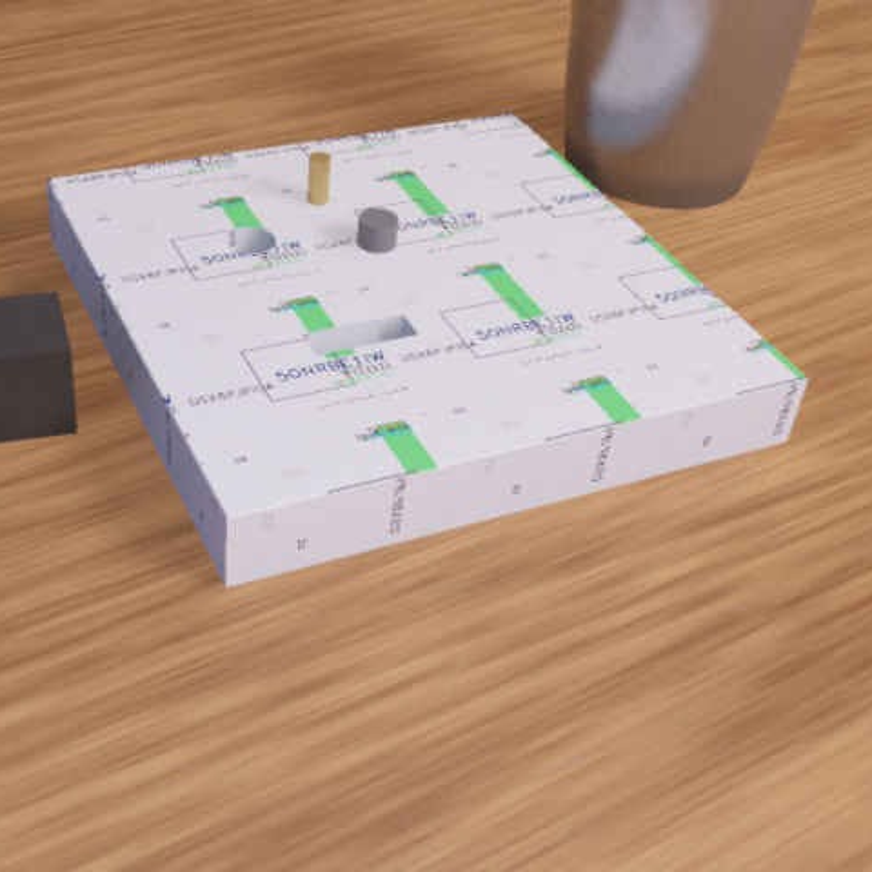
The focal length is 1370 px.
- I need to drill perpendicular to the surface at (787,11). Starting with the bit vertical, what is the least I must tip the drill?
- 90°
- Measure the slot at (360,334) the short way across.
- 1.2 centimetres
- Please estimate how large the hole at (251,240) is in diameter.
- 1.8 centimetres
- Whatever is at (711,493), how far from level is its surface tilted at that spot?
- 0°
